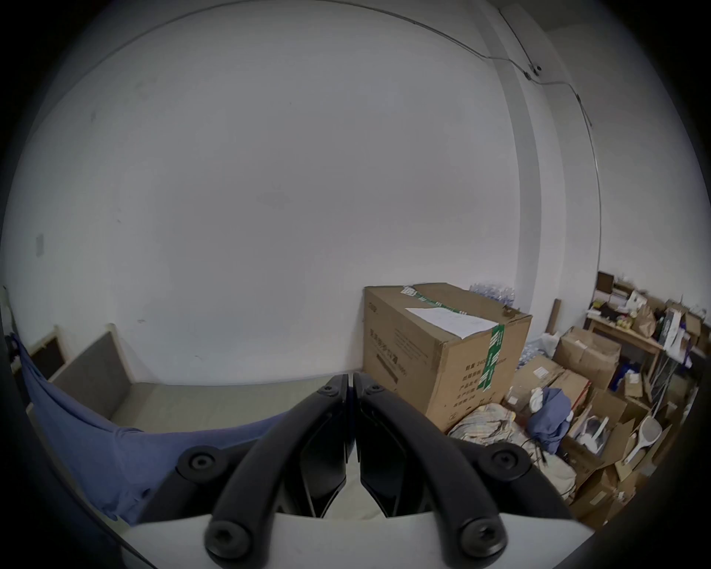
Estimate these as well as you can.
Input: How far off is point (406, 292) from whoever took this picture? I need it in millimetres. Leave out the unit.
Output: 927
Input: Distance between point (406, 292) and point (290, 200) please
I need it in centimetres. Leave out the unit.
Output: 66.8
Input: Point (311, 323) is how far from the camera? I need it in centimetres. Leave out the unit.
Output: 104.3
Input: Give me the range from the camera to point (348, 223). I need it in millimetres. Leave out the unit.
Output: 973
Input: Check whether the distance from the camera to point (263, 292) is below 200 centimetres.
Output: yes
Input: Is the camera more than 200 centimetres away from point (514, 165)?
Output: no
